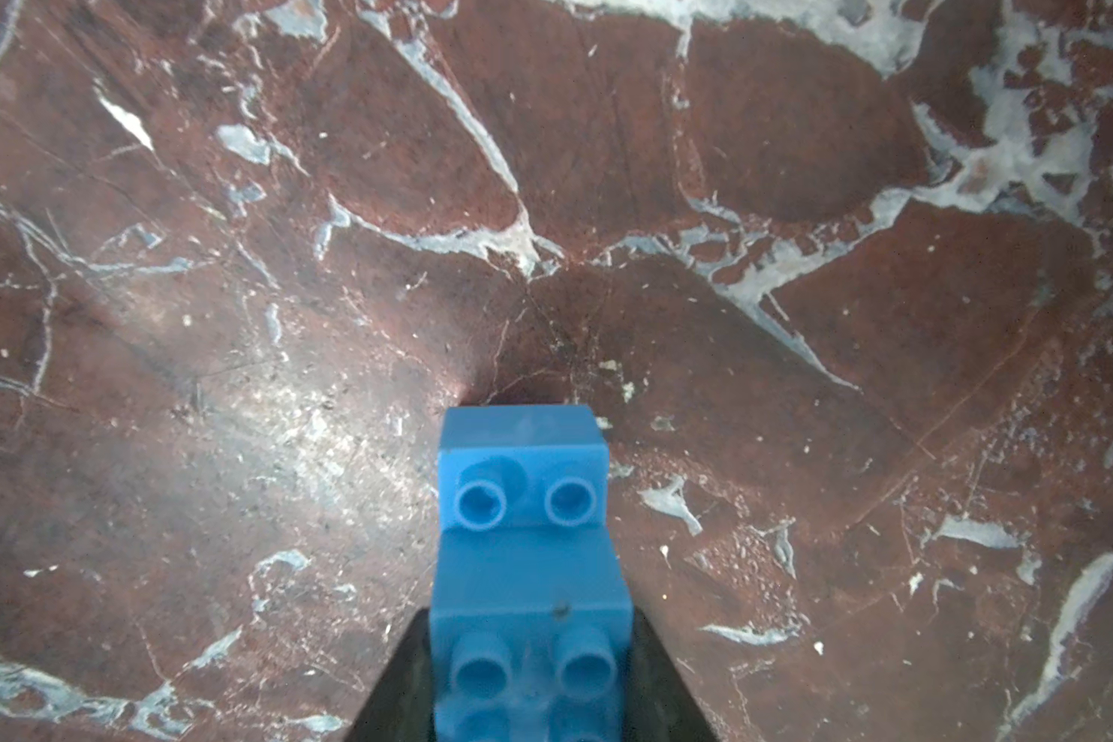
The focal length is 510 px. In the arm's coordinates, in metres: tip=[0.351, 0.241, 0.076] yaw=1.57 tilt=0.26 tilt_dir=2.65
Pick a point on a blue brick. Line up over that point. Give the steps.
Blue brick: pixel (530, 626)
Where the gripper would land: (528, 633)
Offset right in the image: about -0.002 m
Offset up in the image: about 0.013 m
Image right, in the arm's axes = (cos(yaw), sin(yaw)) = (cos(1.57), sin(1.57)) = (0.001, 1.000)
Image up, in the arm's axes = (-sin(yaw), cos(yaw)) = (-1.000, 0.001)
Move = offset right * image right + offset up * image up = -0.002 * (0.001, 1.000) + 0.013 * (-1.000, 0.001) = (-0.013, -0.002) m
New position = tip + move = (0.351, 0.241) + (-0.013, -0.002) = (0.338, 0.239) m
Length of the move = sqrt((-0.013)^2 + (-0.002)^2) = 0.013 m
Lined up already (within 0.02 m)? 0.013 < 0.02, so yes
